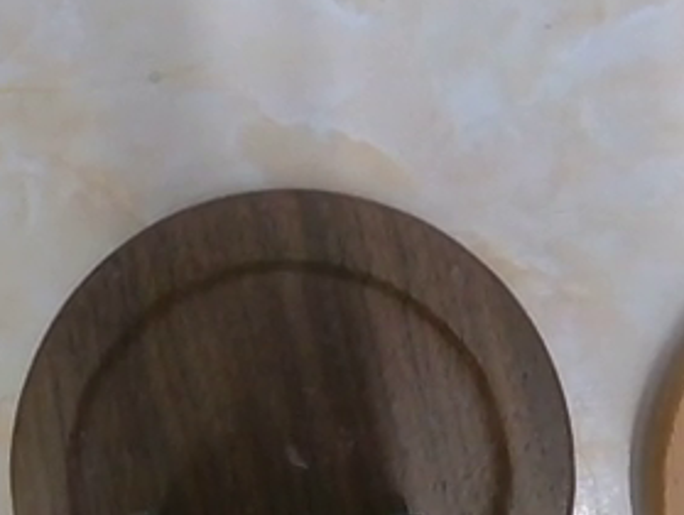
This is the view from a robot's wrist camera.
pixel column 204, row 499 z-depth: 149 millimetres
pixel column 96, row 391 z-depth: 151 millimetres
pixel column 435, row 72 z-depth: 162 millimetres
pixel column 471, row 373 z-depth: 153 millimetres
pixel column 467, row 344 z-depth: 153 millimetres
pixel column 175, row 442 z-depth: 150 millimetres
